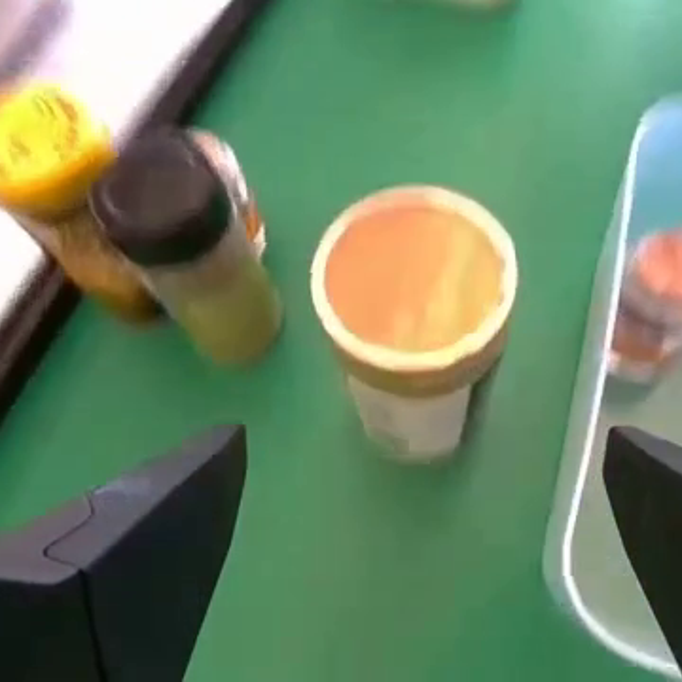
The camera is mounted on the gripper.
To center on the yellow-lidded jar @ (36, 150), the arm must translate left.
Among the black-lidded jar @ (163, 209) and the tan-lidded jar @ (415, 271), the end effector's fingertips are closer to the tan-lidded jar.
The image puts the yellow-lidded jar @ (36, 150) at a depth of 21.0 centimetres.
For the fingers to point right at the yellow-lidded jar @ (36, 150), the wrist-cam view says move up.
